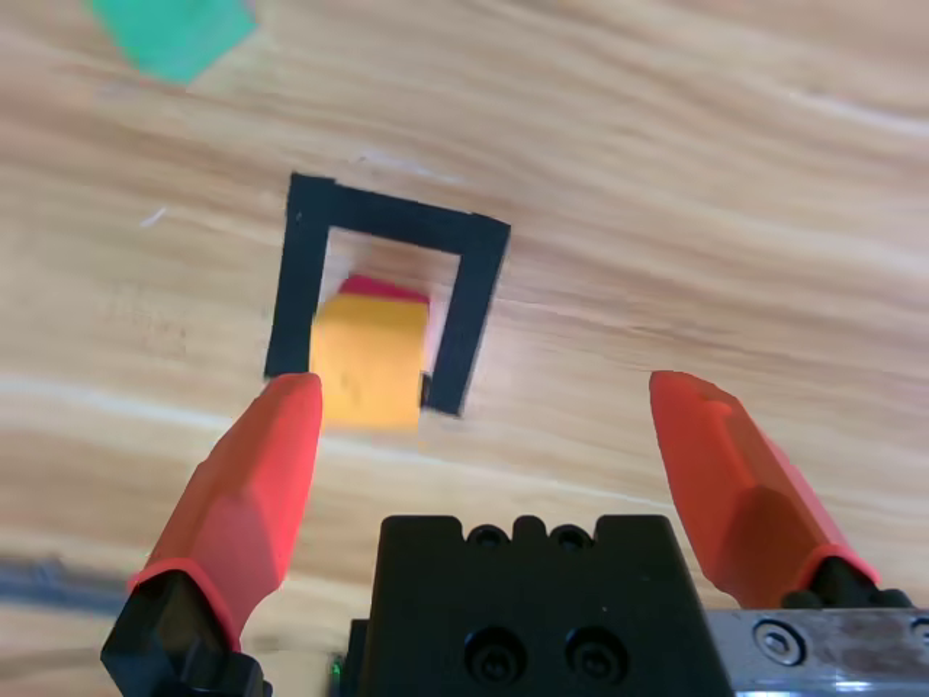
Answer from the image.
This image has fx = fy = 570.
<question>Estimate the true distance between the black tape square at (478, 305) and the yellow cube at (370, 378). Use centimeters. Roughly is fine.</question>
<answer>around 9 cm</answer>
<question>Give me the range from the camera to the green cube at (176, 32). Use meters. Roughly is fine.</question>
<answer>around 0.20 m</answer>
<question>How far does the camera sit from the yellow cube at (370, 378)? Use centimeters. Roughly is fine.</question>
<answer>around 20 cm</answer>
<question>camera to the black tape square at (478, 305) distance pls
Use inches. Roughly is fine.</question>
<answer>around 11 in</answer>
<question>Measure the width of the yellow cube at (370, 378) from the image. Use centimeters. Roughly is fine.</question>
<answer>around 4 cm</answer>
